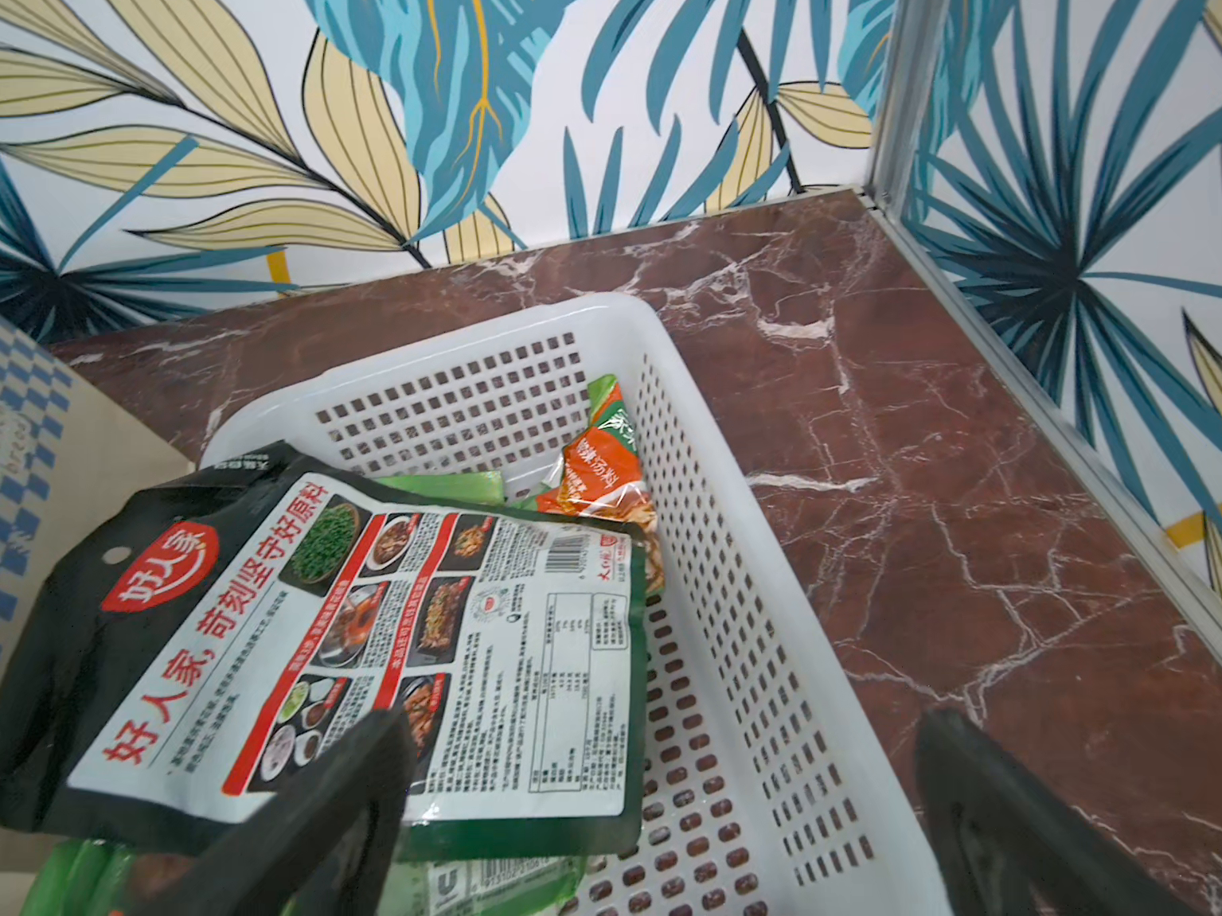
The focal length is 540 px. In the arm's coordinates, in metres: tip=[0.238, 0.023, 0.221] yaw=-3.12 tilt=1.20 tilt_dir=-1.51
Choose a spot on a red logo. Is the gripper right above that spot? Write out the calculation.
Red logo: pixel (181, 555)
Going straight down, the gripper lands at: (711, 871)
Error right in the picture: about -0.232 m
Error up in the picture: about 0.098 m
Picture right, in the arm's axes = (cos(yaw), sin(yaw)) = (cos(-3.12), sin(-3.12)) = (-1.000, -0.022)
Picture up, in the arm's axes = (-sin(yaw), cos(yaw)) = (0.022, -1.000)
Move = error right * picture right + error up * picture up = -0.232 * (-1.000, -0.022) + 0.098 * (0.022, -1.000) = (0.234, -0.093) m
Target = tip + move = (0.238, 0.023) + (0.234, -0.093) = (0.472, -0.070) m
Length of the move = sqrt(0.234^2 + (-0.093)^2) = 0.252 m
Lined up (within 0.02 m)? 0.252 >= 0.02, so no
